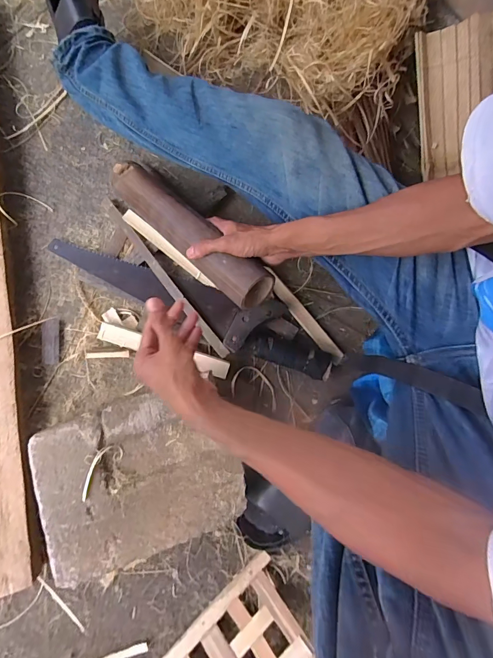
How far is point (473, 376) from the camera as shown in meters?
0.424

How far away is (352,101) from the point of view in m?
0.613

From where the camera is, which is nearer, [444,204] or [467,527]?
[467,527]

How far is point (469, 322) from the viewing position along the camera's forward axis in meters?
0.435

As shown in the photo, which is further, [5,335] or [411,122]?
[411,122]

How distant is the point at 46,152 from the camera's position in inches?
25.35

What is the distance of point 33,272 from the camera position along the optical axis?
0.642 m

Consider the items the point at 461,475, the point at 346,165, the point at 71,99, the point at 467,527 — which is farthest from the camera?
the point at 71,99

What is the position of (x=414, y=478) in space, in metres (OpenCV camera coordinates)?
(0.132, 0.109, 0.340)

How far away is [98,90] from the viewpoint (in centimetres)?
56.2

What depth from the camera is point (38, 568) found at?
0.602 meters

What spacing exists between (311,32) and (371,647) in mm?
810

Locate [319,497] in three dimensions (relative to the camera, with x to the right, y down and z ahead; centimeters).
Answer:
(5.6, 12.6, 34.1)

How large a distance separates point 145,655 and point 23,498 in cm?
29.3

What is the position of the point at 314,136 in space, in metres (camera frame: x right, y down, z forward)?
(0.092, -0.271, 0.463)

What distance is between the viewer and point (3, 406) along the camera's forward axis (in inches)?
22.93

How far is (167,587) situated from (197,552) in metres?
0.063

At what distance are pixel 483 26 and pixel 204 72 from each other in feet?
1.568

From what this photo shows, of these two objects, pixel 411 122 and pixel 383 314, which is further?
pixel 411 122

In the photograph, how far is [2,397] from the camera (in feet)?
1.911

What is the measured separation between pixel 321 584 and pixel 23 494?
44.2cm

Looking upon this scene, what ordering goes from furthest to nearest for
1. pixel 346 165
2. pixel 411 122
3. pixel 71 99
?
1. pixel 411 122
2. pixel 71 99
3. pixel 346 165

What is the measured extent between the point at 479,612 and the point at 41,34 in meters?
1.052
